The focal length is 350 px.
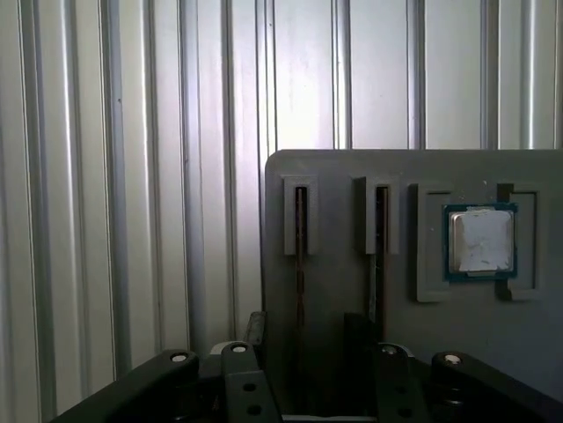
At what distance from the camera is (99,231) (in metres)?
0.180

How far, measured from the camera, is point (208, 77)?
0.178 m

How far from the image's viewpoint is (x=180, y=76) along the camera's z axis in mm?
178

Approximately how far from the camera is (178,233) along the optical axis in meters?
0.181

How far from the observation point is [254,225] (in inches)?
7.14

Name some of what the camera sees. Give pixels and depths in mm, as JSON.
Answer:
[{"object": "ram", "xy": [301, 265], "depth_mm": 170}, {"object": "grey holder", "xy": [335, 181], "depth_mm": 172}, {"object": "processor chip", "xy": [480, 240], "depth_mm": 165}]

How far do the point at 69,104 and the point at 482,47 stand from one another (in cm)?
21.7

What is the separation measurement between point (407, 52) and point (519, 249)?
114mm

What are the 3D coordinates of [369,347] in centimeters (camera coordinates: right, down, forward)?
(2.8, 4.2, 11.0)

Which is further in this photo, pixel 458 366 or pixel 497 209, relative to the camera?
pixel 497 209

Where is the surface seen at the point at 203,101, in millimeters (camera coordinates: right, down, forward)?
(-40, -59, 179)

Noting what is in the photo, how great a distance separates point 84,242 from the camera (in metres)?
0.180

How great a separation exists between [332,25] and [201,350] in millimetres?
183

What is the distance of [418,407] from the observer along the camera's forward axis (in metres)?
0.077

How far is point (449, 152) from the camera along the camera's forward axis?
17.4 centimetres

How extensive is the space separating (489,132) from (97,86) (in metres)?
0.206

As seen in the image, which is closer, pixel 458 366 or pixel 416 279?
pixel 458 366
